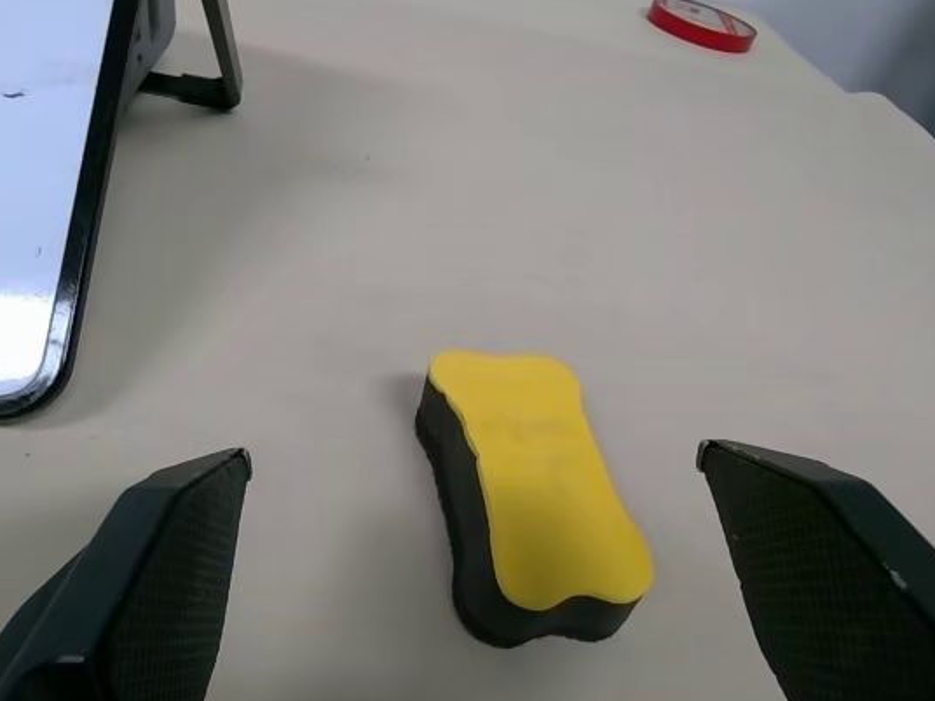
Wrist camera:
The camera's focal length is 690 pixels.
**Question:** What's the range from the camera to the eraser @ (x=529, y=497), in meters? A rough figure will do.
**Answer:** That's 0.14 meters.

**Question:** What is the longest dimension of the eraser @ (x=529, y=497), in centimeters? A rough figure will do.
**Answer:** I make the eraser @ (x=529, y=497) about 7 centimeters.

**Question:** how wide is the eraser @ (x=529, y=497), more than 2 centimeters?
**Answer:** Yep

